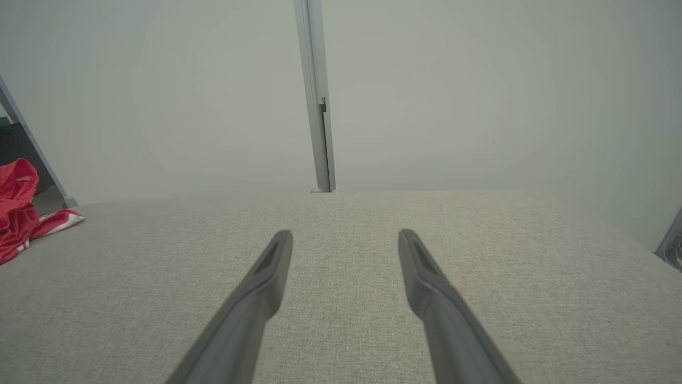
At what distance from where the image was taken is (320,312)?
0.810 ft

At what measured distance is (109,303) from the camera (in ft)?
0.887

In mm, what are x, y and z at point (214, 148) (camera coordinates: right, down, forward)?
(-391, -201, 812)

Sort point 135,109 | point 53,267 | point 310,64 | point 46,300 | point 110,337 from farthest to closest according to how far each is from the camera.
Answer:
1. point 135,109
2. point 310,64
3. point 53,267
4. point 46,300
5. point 110,337

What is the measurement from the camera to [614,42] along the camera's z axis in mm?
550

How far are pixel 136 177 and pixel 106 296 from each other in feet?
2.604

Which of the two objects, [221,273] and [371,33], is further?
[371,33]

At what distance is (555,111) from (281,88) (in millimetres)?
703

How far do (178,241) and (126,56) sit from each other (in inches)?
27.46

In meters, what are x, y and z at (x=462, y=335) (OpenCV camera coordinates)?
(0.030, 0.031, 0.065)

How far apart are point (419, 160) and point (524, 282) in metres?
0.525

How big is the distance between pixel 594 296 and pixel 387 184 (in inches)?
22.42

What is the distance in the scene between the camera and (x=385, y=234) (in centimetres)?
35.0

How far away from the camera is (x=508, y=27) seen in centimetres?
57.0

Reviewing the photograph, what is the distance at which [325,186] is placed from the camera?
84.1 cm

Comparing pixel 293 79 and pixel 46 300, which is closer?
pixel 46 300

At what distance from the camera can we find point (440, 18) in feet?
1.906

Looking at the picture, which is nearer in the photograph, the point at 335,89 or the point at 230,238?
the point at 230,238

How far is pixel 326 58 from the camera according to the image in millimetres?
650

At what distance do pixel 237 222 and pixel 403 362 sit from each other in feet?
0.987

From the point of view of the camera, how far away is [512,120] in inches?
26.03

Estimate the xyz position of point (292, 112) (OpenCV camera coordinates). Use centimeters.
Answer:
(-13.7, -28.2, 73.6)

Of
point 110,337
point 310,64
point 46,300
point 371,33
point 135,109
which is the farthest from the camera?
point 135,109
